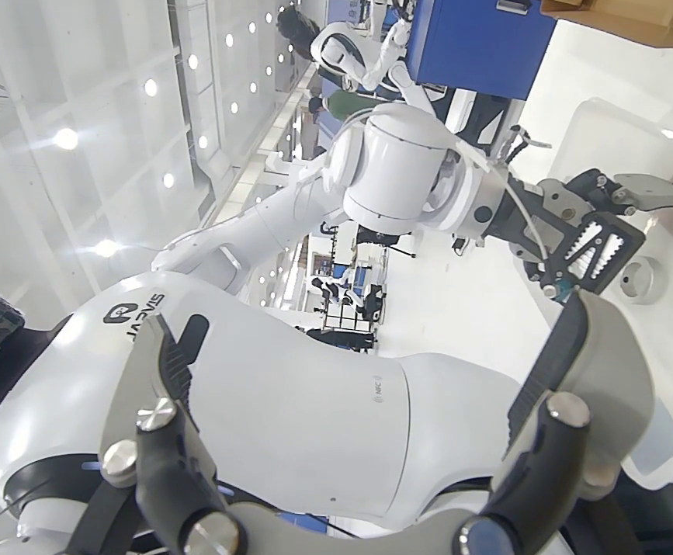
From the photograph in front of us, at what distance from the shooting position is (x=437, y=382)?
48.2 cm

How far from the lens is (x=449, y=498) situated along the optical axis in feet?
1.392

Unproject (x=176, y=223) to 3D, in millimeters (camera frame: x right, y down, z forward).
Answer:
(-2150, -756, 5172)

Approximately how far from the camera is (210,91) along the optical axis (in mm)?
5370

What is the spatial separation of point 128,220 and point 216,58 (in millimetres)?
2731

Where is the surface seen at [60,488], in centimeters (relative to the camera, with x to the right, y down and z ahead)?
(-25.0, 19.1, 31.8)

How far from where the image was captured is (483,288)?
2.106m

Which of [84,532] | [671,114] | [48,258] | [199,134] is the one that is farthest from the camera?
[199,134]

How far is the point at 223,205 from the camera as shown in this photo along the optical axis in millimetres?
5878

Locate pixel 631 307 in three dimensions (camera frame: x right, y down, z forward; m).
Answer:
(0.315, 0.032, 0.375)

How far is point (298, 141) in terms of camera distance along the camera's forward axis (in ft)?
19.816

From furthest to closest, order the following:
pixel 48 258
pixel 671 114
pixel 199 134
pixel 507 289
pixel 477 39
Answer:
pixel 199 134, pixel 48 258, pixel 507 289, pixel 477 39, pixel 671 114

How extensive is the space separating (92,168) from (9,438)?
4339mm

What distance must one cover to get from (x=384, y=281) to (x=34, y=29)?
400.9cm

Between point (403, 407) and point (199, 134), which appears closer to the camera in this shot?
point (403, 407)

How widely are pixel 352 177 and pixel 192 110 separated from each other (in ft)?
18.886

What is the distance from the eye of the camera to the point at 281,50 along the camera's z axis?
6.486 m

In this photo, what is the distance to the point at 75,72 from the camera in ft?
11.443

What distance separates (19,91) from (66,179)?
2.724 feet

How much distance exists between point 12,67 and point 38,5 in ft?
1.947

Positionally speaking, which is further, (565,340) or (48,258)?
(48,258)

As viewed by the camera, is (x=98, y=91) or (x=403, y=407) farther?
(x=98, y=91)

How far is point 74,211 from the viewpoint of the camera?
12.211ft
